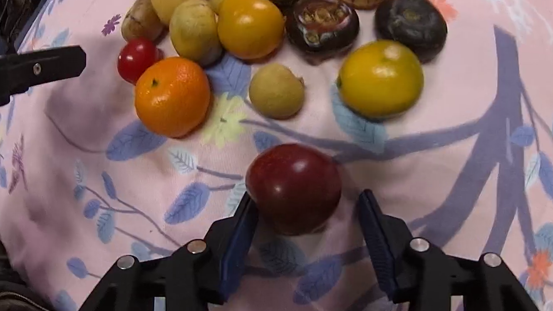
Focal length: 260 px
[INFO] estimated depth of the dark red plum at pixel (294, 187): 9.4 cm
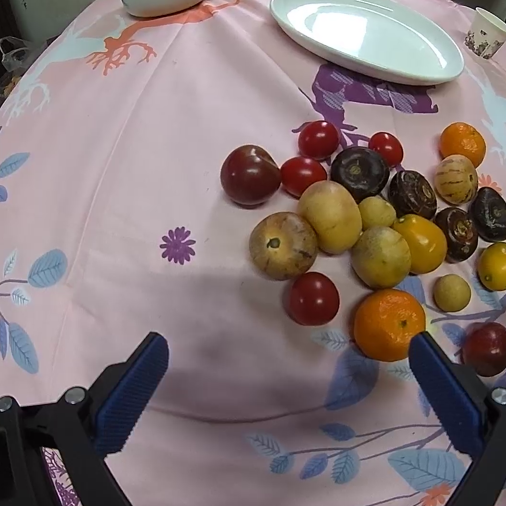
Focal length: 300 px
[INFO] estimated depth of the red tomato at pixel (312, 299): 16.6 cm
